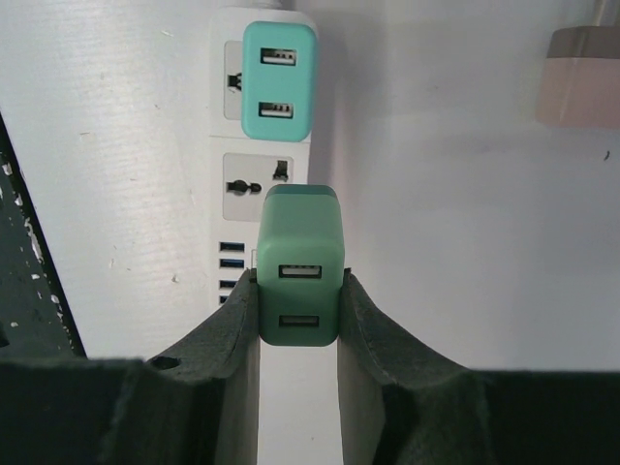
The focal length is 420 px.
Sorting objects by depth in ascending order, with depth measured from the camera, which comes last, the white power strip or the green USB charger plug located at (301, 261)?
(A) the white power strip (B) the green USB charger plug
A
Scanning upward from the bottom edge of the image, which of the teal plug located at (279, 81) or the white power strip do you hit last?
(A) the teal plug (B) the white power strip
A
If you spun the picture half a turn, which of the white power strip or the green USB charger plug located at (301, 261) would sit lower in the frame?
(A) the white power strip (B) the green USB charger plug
A
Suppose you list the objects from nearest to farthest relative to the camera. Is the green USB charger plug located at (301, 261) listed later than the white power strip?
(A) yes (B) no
B
